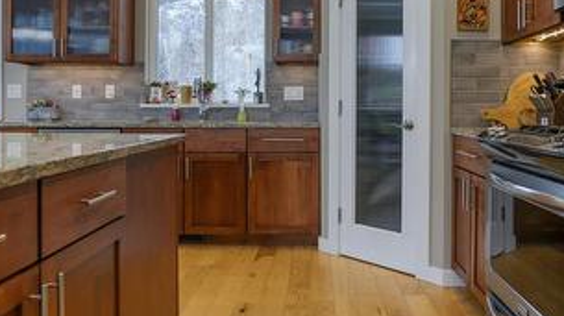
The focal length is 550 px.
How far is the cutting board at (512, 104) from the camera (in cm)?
301.2
